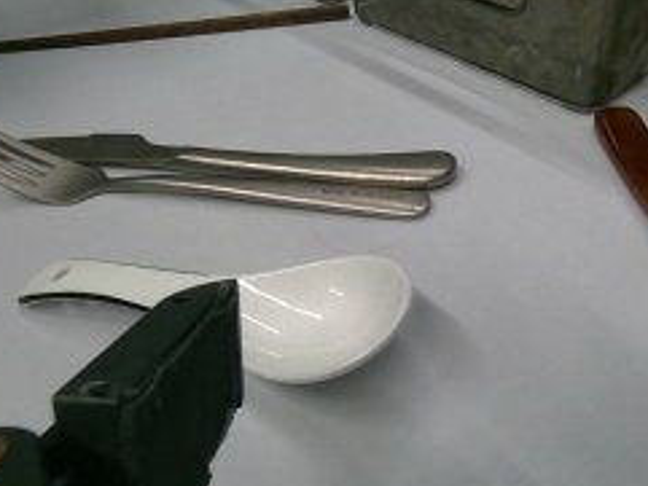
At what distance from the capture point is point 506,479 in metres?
0.126

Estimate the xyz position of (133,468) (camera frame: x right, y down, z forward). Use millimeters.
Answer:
(-20, 24, 64)

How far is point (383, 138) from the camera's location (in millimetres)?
230

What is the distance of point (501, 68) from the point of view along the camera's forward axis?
0.785 feet

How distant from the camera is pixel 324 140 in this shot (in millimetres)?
236

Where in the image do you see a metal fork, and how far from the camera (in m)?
(44,175), 0.251 m

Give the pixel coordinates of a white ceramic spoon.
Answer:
(302,310)

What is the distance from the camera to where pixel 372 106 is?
0.248 m

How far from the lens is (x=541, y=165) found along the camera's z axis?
0.199 metres

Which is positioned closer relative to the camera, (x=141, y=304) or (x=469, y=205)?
(x=141, y=304)

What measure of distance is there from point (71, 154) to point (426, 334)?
178mm

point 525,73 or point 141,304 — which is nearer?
point 141,304

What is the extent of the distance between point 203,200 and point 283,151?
37mm

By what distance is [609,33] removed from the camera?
195mm

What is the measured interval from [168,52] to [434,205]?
0.638 ft

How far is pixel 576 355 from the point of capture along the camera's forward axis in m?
0.144

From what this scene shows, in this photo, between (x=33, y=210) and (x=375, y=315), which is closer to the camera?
(x=375, y=315)

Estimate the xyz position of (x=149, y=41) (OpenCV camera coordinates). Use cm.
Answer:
(-9.4, -11.0, 33.8)

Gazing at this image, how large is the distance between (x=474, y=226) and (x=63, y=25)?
308 mm
